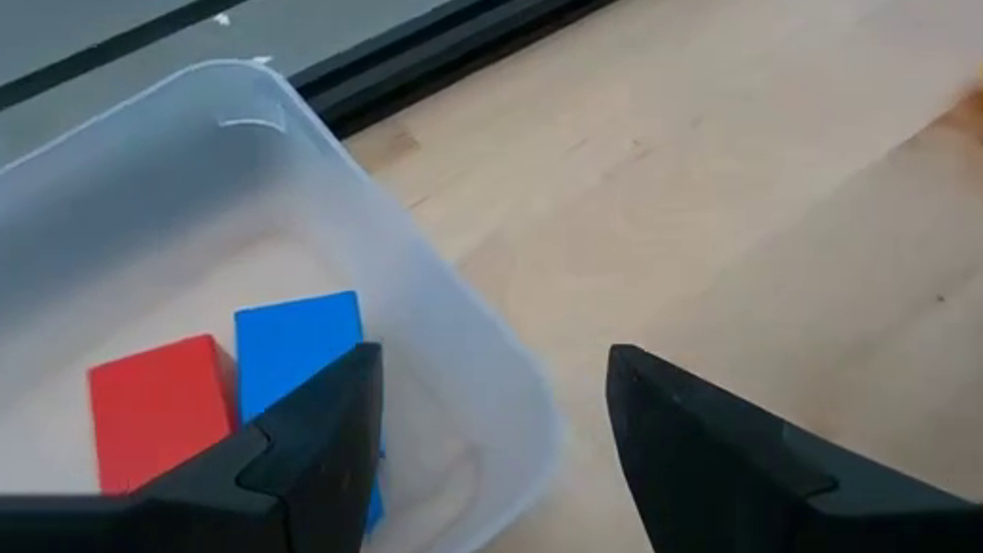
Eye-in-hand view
Say right or left: where is the blue block @ (293, 333) relative to the gripper jaws in the photo?
left

In this photo, is the red block @ (162, 394) on the left or the right side of the gripper?
left

Does a forward move of 70 mm take the gripper's fingertips past the red block @ (162, 394)?
Yes

